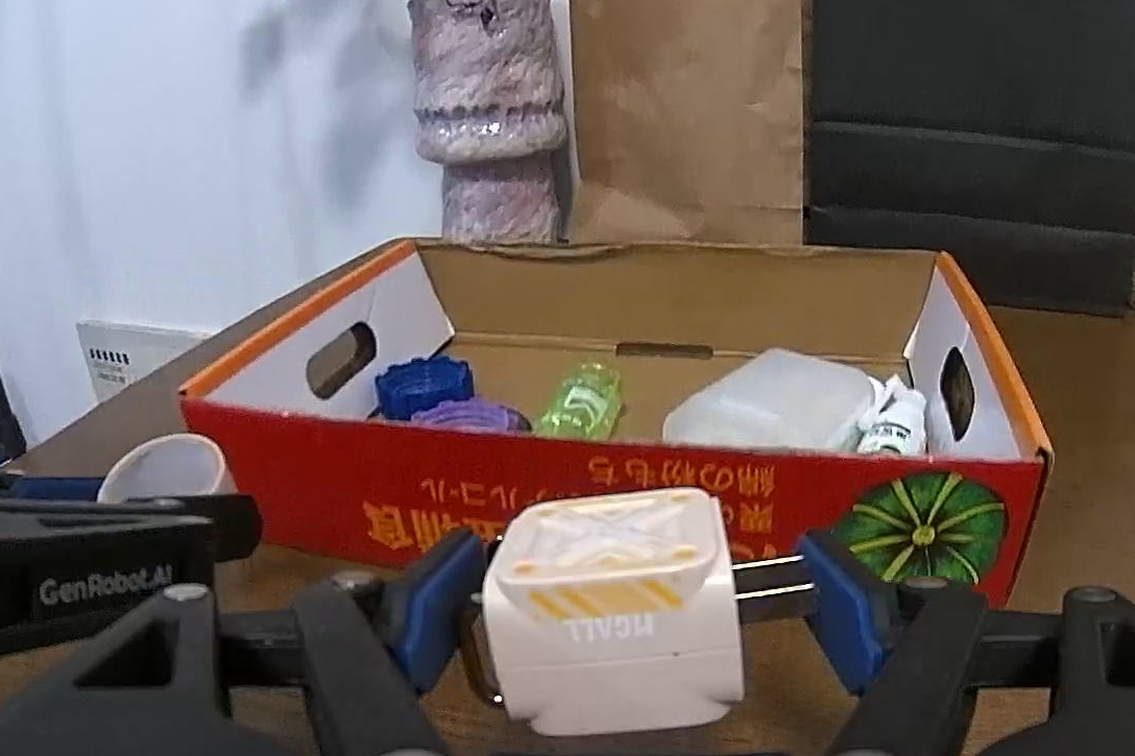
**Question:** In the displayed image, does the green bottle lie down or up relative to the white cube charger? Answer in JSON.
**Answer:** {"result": "up"}

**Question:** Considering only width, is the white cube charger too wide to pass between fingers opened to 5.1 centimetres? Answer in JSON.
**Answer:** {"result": false}

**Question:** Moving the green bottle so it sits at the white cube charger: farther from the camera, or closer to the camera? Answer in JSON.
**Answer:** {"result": "closer"}

